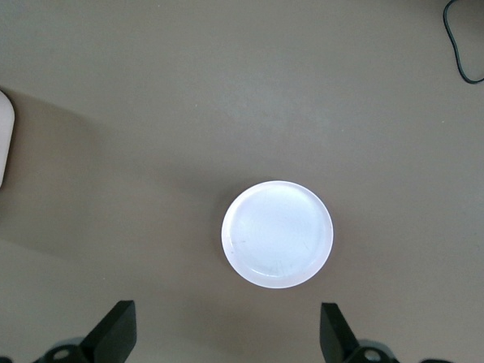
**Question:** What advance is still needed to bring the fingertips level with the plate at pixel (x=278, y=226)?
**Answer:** 0.363 meters

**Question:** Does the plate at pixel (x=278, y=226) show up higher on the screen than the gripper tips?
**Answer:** yes

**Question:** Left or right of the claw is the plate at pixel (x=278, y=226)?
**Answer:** right

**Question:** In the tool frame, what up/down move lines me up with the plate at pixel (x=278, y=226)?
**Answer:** down by 0.034 meters

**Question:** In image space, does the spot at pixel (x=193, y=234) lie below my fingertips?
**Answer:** no

